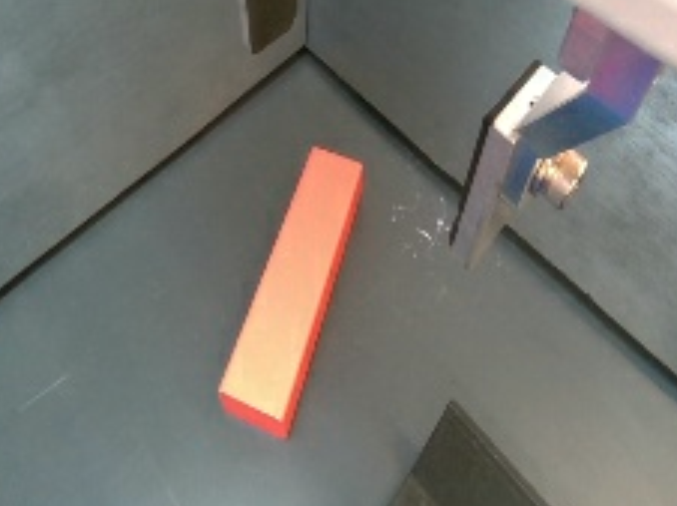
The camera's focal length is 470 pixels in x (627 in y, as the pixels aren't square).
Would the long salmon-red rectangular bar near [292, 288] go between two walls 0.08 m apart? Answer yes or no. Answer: yes
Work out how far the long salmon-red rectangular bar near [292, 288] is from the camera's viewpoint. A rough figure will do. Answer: approximately 29 cm
